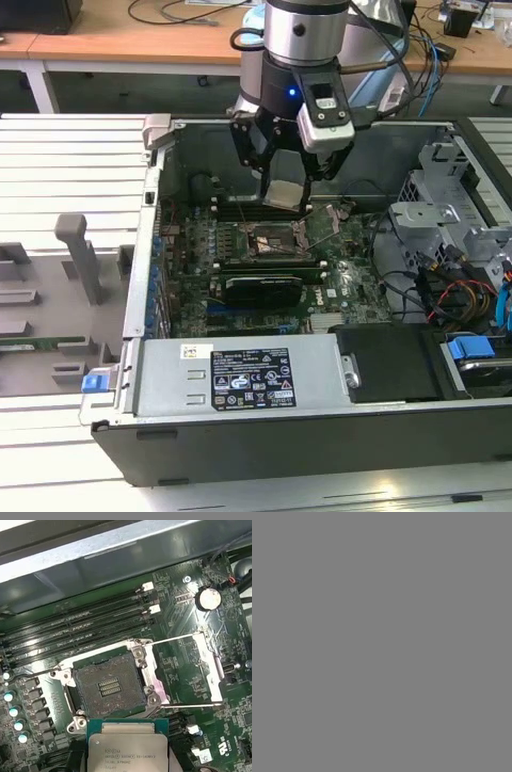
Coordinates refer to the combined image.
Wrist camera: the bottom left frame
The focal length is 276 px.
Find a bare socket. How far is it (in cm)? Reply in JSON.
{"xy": [108, 686], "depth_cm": 26.0}
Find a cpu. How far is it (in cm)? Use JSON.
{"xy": [128, 760], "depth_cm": 14.2}
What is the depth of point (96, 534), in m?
0.108
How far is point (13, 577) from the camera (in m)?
0.109
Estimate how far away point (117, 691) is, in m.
0.261
